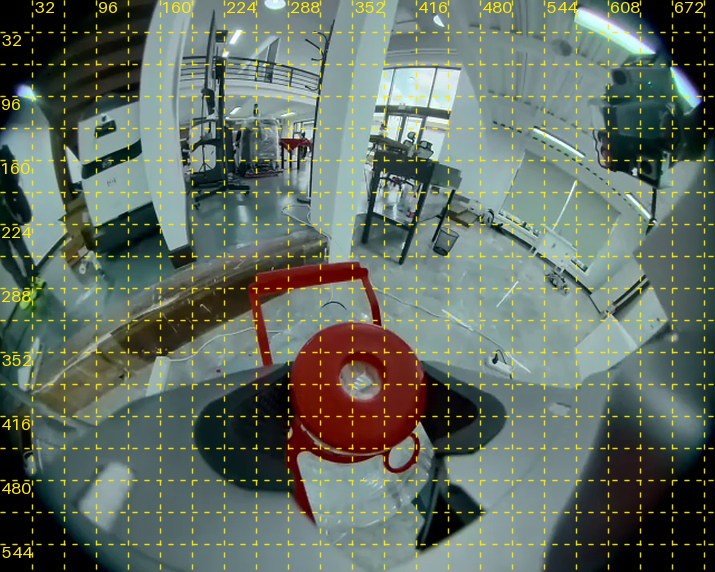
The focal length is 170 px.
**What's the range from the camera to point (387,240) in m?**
1.85

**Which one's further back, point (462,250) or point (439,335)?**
point (462,250)

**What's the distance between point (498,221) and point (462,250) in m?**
3.70

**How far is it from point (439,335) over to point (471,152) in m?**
5.86

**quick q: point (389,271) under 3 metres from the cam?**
Yes.

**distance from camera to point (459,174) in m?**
1.42

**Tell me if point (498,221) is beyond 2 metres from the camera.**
Yes.

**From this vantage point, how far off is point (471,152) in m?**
3.76

